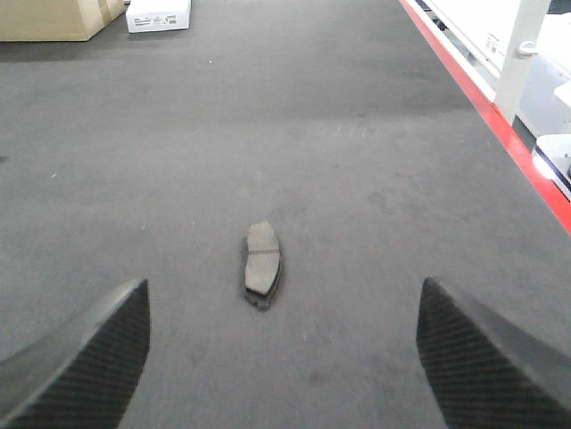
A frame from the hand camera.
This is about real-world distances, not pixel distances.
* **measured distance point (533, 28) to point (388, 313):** 51 centimetres.
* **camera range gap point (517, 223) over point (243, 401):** 15 centimetres.
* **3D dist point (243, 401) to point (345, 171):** 33 centimetres.
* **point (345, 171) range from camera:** 58 centimetres.
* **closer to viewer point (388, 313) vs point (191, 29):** Point (388, 313).
